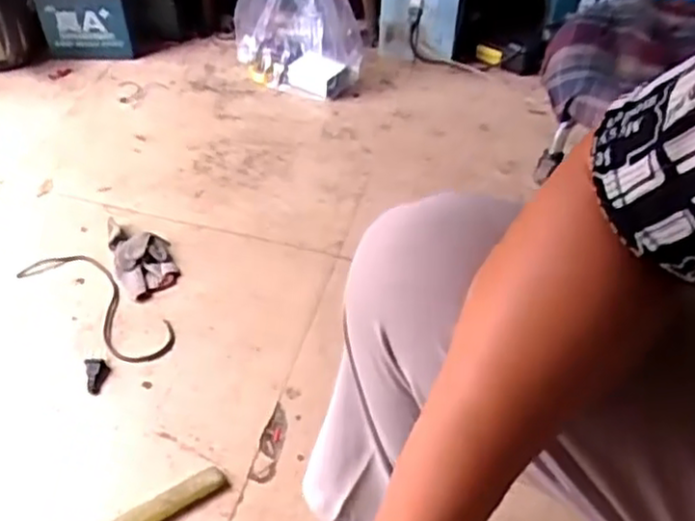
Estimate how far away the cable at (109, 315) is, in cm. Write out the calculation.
Edge pixels: (44, 259), (163, 356)
Real size ≈ 22.4 cm
Size in the image = √((163 - 44)² + (356 - 259)²) = 154 px
Focal length ≈ 710 px
Distance = focal length · real size / size in the image = 710 · 22.4 / 154 = 103.3 cm
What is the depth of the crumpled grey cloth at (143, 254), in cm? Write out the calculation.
Edge pixels: (108, 218), (175, 283)
Real size ≈ 14.2 cm
Size in the image = √((175 - 108)² + (283 - 218)²) = 93 px
Distance = focal length · real size / size in the image = 710 · 14.2 / 93 = 108.4 cm
